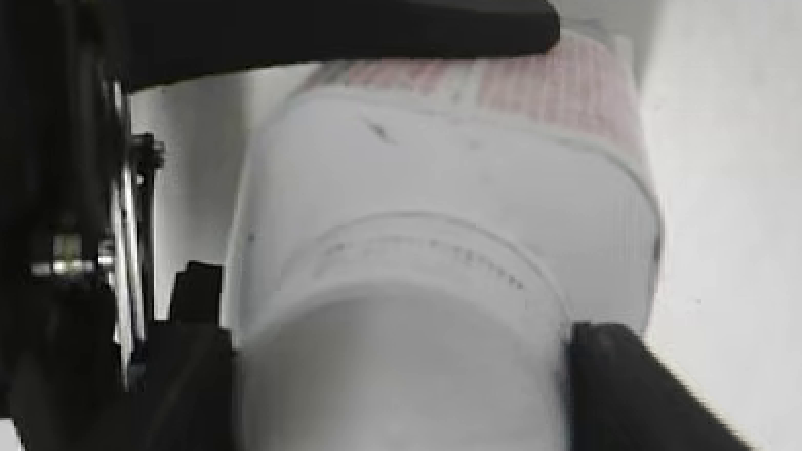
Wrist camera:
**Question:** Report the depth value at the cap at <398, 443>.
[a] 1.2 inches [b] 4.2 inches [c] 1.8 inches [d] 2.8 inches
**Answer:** b

